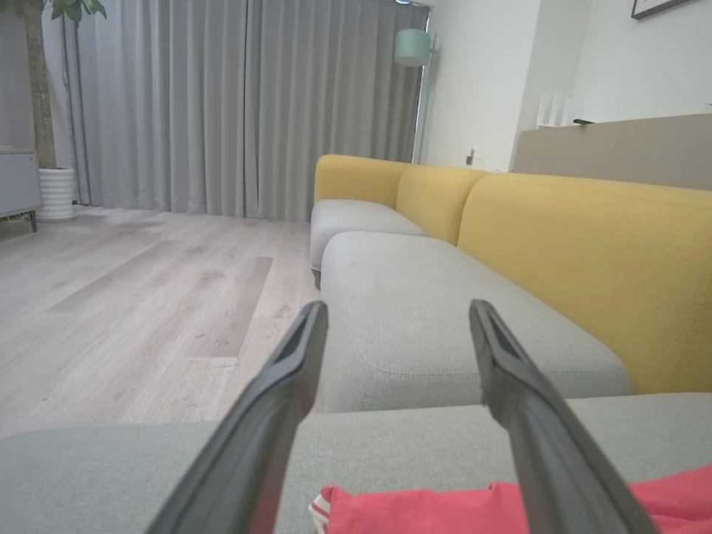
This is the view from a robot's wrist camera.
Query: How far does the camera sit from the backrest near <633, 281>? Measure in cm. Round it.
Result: 69 cm or so.
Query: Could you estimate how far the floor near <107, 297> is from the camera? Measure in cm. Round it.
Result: Roughly 154 cm.
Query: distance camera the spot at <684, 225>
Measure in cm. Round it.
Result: That's 62 cm.
